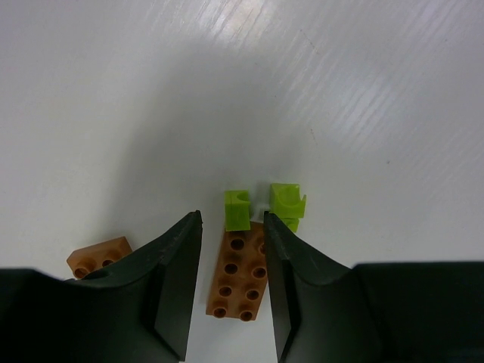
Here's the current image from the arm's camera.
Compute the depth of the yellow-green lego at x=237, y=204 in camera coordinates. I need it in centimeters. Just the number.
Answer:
14.7
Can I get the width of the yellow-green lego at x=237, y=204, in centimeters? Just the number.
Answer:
1.2
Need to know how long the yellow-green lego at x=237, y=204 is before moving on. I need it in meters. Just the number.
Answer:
0.021
